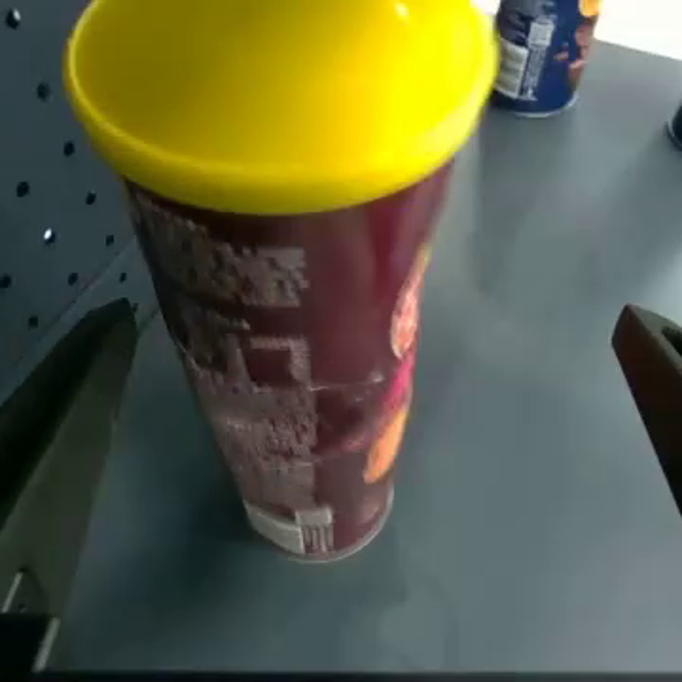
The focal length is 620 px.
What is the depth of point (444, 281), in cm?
33.9
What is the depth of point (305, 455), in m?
0.164
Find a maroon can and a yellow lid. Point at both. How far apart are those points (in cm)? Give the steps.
Maroon can: pixel (288, 290), depth ≈ 10.7 cm
Yellow lid: pixel (264, 107), depth ≈ 8.8 cm
Offset in the image plane ≈ 2.4 cm
Depth offset = 10.7 − 8.8 = 1.9 cm
Straight-line distance = √(offset in the image plane² + depth offset²) = √(2.4² + 1.9²) = 3.1 cm
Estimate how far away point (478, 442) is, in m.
0.283
